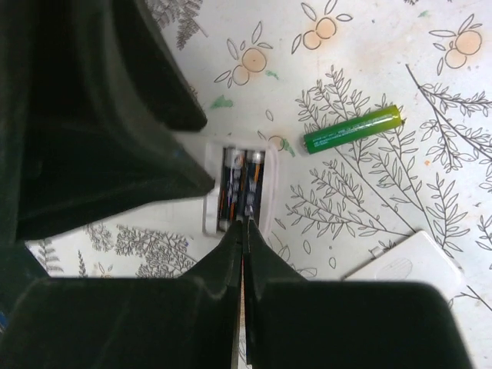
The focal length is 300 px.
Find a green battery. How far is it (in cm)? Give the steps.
Position in the image: (377, 122)
Edge pixels: (305, 146), (399, 114)
Apparent size = √((399 − 305)² + (146 − 114)²) = 99 px
True size ≈ 4.2 cm
Distance from the camera = focal length × true size ÷ apparent size = 300 × 4.2 ÷ 99 = 12.7 cm
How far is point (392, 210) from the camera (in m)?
0.147
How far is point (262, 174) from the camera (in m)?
0.153
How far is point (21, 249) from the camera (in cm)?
21.1
